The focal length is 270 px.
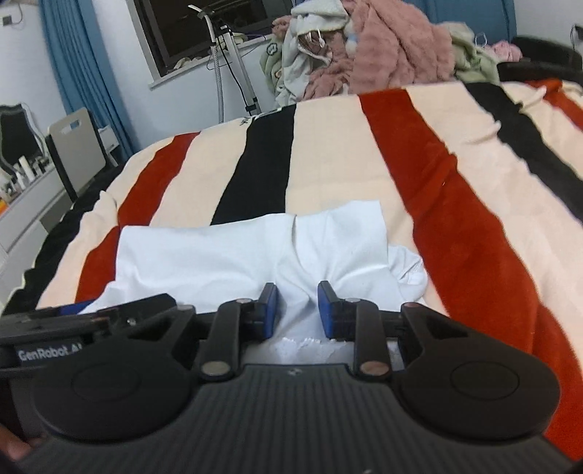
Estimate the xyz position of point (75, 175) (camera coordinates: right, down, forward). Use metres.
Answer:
(-1.002, -0.233, 0.910)

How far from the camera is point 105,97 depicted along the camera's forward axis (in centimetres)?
126.1

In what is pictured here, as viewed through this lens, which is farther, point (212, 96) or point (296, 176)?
point (212, 96)

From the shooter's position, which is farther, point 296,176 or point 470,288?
point 296,176

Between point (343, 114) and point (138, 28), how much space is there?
1.640 meters

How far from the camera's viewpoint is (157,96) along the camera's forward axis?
1.390 m

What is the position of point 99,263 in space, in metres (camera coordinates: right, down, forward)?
(-0.241, 0.044, 0.265)

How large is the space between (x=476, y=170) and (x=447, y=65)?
872 millimetres

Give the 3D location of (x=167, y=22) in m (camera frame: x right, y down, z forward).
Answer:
(-0.797, -1.254, 1.169)

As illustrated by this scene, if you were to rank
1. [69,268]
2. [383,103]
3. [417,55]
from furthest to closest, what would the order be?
[417,55] → [383,103] → [69,268]

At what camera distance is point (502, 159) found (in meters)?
0.250

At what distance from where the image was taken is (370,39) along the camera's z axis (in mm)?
747

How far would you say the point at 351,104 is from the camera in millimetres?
412

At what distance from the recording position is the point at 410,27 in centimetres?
73.1

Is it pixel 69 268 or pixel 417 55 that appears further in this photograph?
pixel 417 55

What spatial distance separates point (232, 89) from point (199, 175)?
110.7 cm

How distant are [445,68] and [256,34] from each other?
103.4 centimetres

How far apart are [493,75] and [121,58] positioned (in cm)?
200.0

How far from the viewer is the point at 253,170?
0.334 meters

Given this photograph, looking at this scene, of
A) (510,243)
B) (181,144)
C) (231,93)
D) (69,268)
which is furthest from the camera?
(231,93)

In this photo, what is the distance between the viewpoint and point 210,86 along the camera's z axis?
1.373 metres

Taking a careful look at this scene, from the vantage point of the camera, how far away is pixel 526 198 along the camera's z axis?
7.82 inches

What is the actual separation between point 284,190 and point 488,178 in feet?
0.727
